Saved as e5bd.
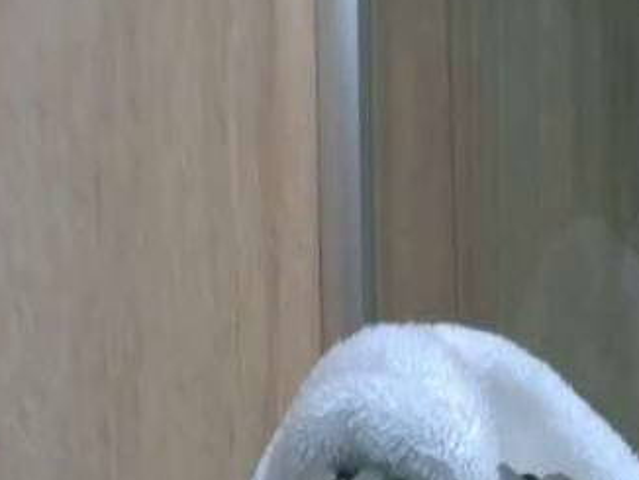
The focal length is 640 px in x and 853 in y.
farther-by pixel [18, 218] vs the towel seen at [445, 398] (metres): 0.157
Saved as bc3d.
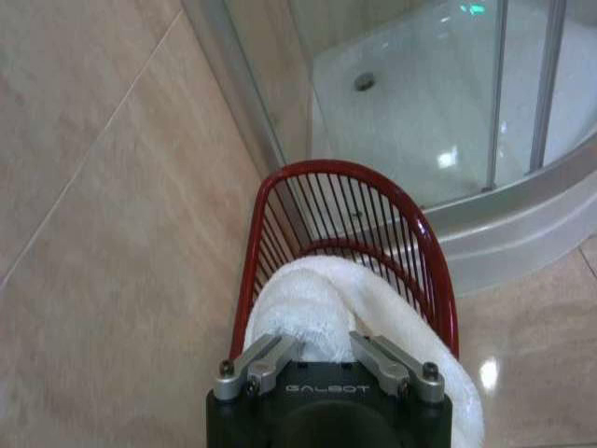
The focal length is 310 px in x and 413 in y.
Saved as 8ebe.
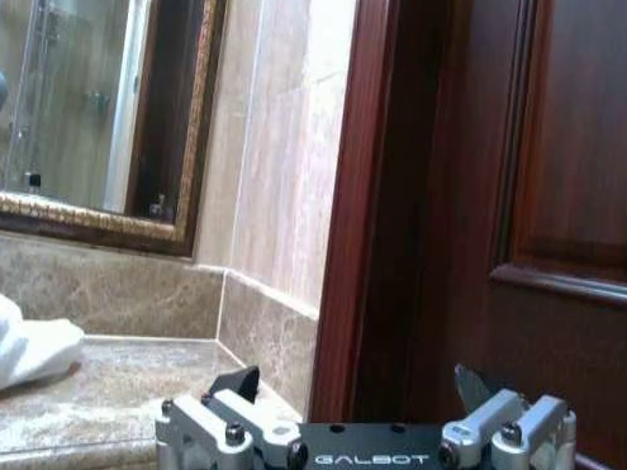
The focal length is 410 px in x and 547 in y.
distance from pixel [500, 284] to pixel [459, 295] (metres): 0.056
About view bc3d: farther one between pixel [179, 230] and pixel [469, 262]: pixel [469, 262]
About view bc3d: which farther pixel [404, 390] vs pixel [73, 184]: pixel [73, 184]
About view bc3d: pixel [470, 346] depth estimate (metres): 0.625
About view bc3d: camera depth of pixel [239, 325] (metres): 0.356
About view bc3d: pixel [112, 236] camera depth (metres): 0.239
